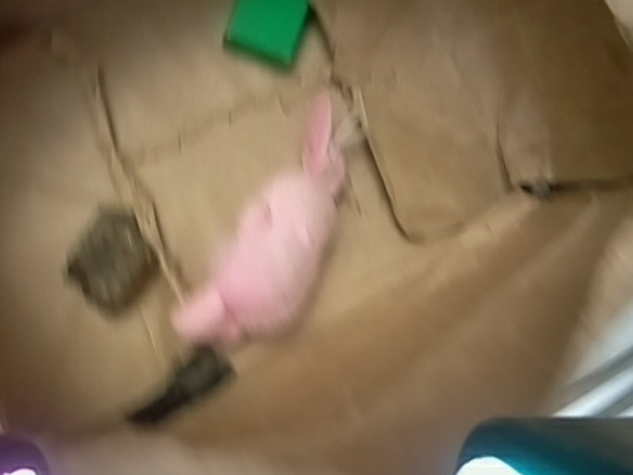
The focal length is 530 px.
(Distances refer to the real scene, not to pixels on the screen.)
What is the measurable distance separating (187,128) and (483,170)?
0.455 ft

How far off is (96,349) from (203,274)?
0.190ft

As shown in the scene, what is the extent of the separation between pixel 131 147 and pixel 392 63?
12.7 centimetres

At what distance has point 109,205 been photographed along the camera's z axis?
0.746 ft

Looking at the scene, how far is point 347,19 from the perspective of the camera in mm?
256

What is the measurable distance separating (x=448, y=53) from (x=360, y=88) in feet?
0.150

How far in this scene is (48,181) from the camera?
0.225 m

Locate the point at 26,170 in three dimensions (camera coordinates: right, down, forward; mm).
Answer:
(-129, -31, 224)

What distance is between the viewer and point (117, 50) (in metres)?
0.237

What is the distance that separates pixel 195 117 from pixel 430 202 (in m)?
0.115

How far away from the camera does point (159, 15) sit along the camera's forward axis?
24.2 centimetres

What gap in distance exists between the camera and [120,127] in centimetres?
23.3

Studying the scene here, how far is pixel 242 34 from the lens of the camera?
0.791 feet

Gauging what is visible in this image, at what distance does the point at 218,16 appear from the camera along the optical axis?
24.6 cm

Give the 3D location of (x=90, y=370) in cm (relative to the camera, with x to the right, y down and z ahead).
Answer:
(-9.8, 5.8, 21.7)

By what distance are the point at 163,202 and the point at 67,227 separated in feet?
0.146

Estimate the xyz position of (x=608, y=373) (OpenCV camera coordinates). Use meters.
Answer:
(0.138, 0.064, 0.257)

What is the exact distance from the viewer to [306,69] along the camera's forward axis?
9.83 inches
